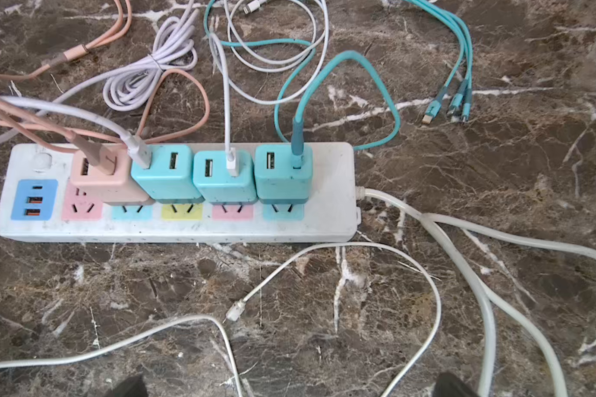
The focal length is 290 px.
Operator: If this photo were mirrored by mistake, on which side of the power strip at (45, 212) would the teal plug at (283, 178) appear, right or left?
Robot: left
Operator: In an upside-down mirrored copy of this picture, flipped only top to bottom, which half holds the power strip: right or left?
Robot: left
